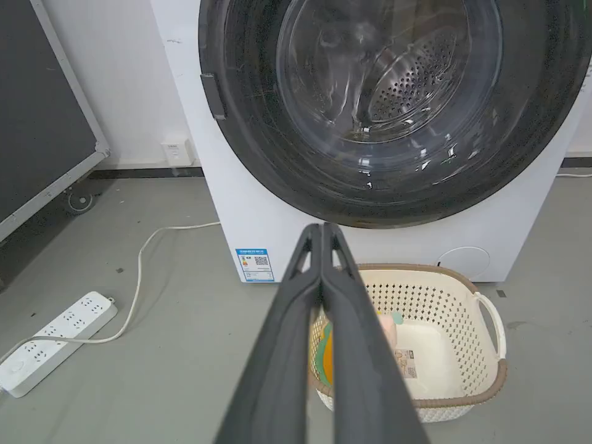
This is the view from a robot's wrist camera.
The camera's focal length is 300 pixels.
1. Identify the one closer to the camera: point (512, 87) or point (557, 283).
point (512, 87)
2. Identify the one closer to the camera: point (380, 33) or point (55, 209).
point (380, 33)
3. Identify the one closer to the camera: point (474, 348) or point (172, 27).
point (172, 27)
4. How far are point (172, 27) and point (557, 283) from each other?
35.7 in
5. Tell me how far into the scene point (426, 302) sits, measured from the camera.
22.8 in
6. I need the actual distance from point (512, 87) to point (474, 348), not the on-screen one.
16.0 in
